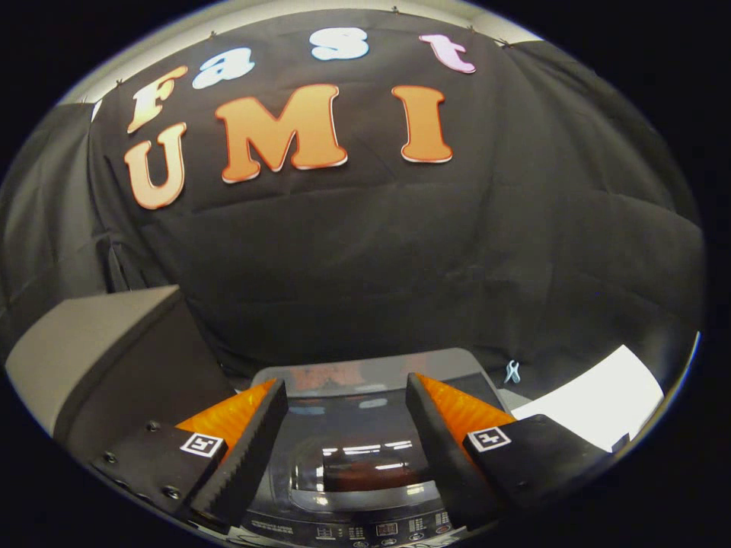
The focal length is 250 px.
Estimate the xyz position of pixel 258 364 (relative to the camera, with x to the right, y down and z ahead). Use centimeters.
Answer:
(-44.7, 44.0, 90.3)

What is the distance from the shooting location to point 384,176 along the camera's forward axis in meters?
0.630

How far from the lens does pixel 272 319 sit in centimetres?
78.7

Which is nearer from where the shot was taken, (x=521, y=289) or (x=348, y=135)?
(x=348, y=135)

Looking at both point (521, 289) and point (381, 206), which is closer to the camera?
point (381, 206)

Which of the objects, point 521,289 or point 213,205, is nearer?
point 213,205

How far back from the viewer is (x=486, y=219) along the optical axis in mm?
711

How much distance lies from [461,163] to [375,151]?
26.6cm

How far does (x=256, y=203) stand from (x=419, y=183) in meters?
0.466

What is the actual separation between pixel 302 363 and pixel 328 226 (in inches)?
24.13

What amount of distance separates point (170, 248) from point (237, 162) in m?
0.424

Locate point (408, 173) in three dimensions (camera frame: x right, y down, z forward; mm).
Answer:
(126, -325, 631)

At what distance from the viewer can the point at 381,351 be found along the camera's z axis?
2.871ft

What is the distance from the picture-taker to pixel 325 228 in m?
0.676

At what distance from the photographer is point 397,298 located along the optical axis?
783 millimetres

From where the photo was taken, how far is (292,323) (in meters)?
0.798

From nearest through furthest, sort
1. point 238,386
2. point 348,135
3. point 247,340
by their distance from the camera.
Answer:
1. point 348,135
2. point 247,340
3. point 238,386

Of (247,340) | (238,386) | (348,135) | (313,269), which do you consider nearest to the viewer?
(348,135)

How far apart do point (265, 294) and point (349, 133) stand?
62.0 centimetres

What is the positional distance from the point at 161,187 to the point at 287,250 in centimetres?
52.8

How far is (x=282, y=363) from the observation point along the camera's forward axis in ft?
2.905

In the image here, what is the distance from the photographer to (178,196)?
0.573 meters

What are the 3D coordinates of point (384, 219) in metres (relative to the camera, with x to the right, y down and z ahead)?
(0.054, -0.176, 0.679)
